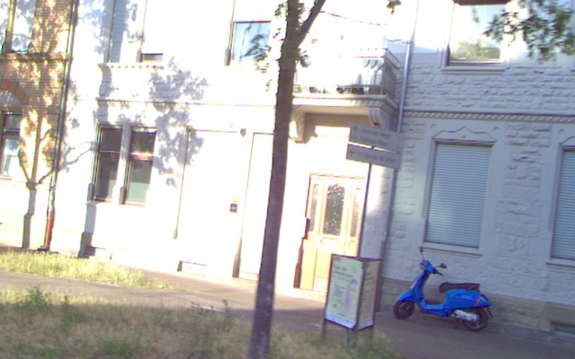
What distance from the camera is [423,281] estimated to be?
1312 centimetres

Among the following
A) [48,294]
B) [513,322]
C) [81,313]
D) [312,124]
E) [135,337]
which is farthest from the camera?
[312,124]

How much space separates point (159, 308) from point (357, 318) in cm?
304

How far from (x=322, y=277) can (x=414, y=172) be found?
9.66 feet

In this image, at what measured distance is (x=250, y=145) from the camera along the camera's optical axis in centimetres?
1589

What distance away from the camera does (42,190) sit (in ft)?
59.0

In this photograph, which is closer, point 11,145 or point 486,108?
point 486,108

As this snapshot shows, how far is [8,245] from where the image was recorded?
17.8 metres

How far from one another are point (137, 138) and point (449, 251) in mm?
10649

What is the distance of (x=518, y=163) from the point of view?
1351 centimetres

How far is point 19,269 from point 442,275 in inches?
324

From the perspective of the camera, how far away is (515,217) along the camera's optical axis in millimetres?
13405

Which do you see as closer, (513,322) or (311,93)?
(513,322)

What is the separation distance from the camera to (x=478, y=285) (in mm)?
12887

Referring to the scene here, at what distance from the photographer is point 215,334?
7198 mm

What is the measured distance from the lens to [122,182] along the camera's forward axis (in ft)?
56.4

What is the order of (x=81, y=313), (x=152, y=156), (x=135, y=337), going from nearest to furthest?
1. (x=135, y=337)
2. (x=81, y=313)
3. (x=152, y=156)

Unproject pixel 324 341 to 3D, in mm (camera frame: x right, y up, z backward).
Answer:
(473, -2062, -8876)

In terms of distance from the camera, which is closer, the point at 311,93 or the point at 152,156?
the point at 311,93

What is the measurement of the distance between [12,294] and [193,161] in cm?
799

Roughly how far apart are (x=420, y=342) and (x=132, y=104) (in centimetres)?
994

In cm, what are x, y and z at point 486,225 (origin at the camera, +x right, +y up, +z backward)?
(384, -90, -1359)

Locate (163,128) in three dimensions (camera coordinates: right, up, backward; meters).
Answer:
(-3.13, 1.22, -16.81)
